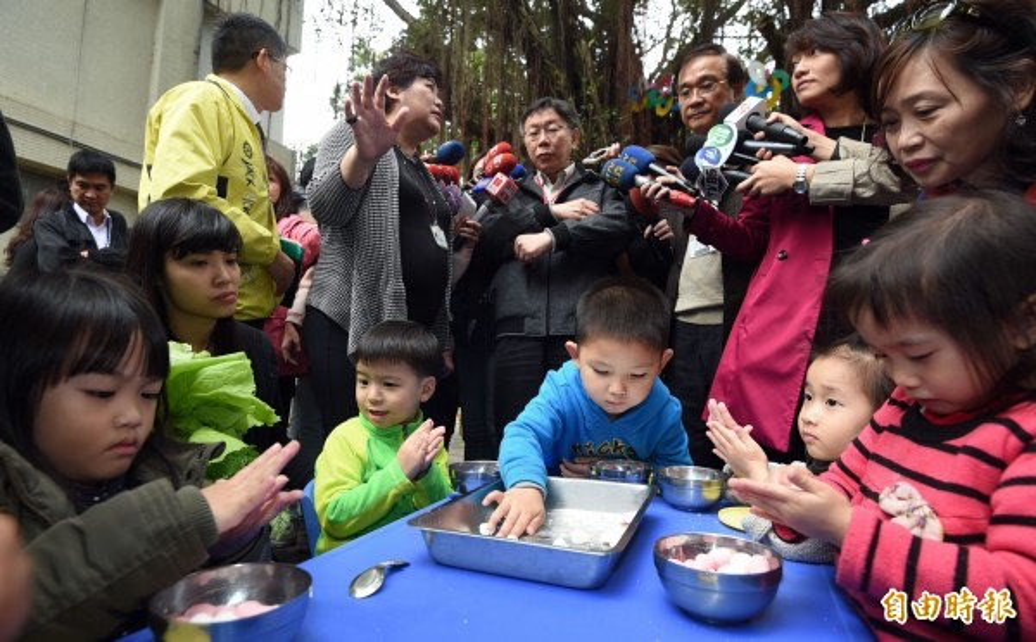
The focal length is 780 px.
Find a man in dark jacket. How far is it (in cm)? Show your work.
Location: (544, 256)
Edges: (499, 432), (568, 104)
Span in pixels = √((568 - 499)² + (432 - 104)²) = 335 px
Real span ≈ 98.6 cm
Depth = focal length × real span / span in pixels = 780 × 98.6 / 335 = 229.6 cm
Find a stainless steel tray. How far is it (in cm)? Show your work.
Location: (556, 544)
Edges: (425, 542), (639, 523)
Span in pixels = √((639 - 425)² + (542 - 523)²) = 215 px
Real span ≈ 31.4 cm
Depth = focal length × real span / span in pixels = 780 × 31.4 / 215 = 113.9 cm
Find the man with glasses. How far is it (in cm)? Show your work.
Location: (698, 261)
Edges: (694, 461), (712, 44)
Span in pixels = √((712 - 694)² + (461 - 44)²) = 417 px
Real span ≈ 115.8 cm
Depth = focal length × real span / span in pixels = 780 × 115.8 / 417 = 216.6 cm
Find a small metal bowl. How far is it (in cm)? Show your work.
Location: (713, 584)
Edges: (655, 561), (776, 594)
Span in pixels = √((776 - 655)² + (594 - 561)²) = 125 px
Real span ≈ 15.4 cm
Depth = focal length × real span / span in pixels = 780 × 15.4 / 125 = 96.1 cm
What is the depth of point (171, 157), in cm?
183.7
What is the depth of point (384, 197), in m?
2.058
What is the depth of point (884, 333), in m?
1.014
